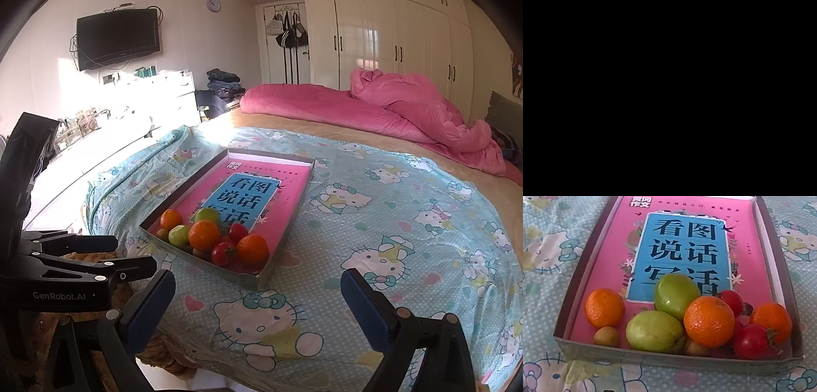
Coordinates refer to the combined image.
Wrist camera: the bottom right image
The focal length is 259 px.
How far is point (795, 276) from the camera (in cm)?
32.0
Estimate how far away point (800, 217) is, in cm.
41.9
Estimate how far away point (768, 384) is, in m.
0.232
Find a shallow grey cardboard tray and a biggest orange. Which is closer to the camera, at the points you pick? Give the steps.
Shallow grey cardboard tray: at (568, 308), depth ≈ 21.7 cm
Biggest orange: at (709, 321), depth ≈ 19.5 cm
Compare the depths: 19.5 < 21.7
Answer: biggest orange
